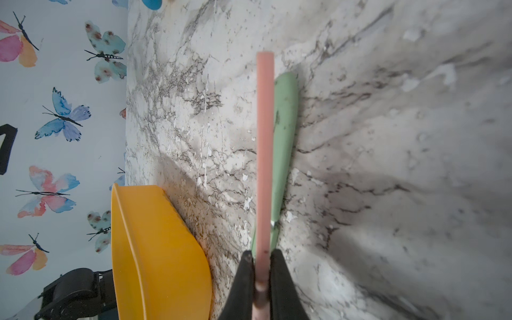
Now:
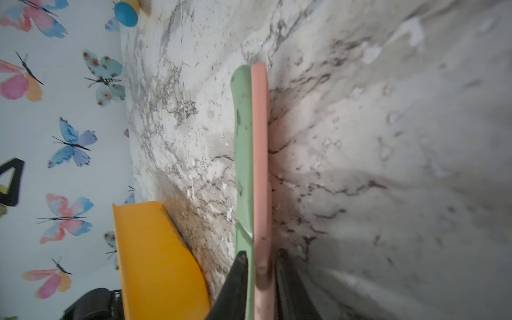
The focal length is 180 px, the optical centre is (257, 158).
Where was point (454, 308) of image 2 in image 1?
[453, 285]
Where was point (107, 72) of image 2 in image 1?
[109, 48]
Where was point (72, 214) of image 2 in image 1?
[55, 190]
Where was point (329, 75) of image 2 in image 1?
[369, 94]
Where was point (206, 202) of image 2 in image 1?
[221, 191]
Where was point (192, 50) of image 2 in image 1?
[222, 46]
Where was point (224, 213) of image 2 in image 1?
[241, 202]
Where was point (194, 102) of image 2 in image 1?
[218, 95]
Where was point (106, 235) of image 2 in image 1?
[89, 215]
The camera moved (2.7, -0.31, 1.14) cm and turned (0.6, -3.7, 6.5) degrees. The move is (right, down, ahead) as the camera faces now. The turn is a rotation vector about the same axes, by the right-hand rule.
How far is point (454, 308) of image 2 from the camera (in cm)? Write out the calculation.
In image 1: (453, 285)
Lens distortion: small, but non-square pixels can throw off triangulation
Estimated depth ≈ 5.0 cm
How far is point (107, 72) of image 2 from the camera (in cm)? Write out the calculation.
In image 1: (109, 48)
Lens distortion: small, but non-square pixels can throw off triangulation
Estimated depth ≈ 55.1 cm
